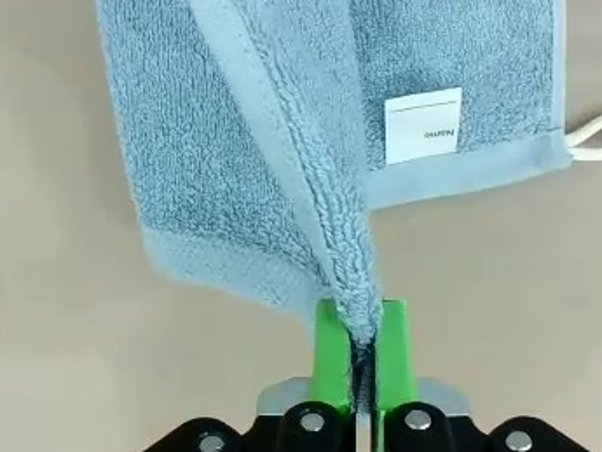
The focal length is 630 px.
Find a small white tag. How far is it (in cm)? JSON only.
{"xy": [419, 123], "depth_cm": 25.4}
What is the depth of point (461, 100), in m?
0.25
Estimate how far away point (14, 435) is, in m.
0.28
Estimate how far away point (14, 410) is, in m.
0.27
